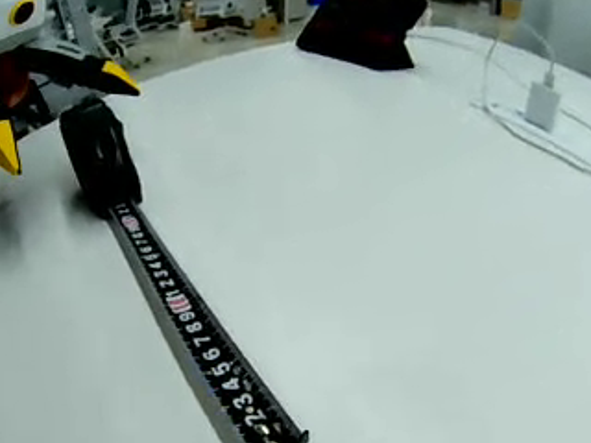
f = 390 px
From the camera, the case at x=98, y=150 is more distant than the spot at pixel x=255, y=314 by 3 in.
The z-distance from the camera to the blade at x=192, y=342 is 7 in.
In this photo, of the spot at pixel x=529, y=370 and the spot at pixel x=494, y=194, the more distant one is the spot at pixel x=494, y=194.
Looking through the camera, the spot at pixel x=540, y=120 is about 16 in away.
In this image, the depth of the spot at pixel x=460, y=119 is roughly 16 in.
Relative to the camera, the spot at pixel x=268, y=15 sits at a depth of 150 in.
The image puts the spot at pixel x=181, y=429 at a depth of 6 in.
Measured point to point, the case at x=98, y=150 and the blade at x=192, y=342 are 7 in apart.
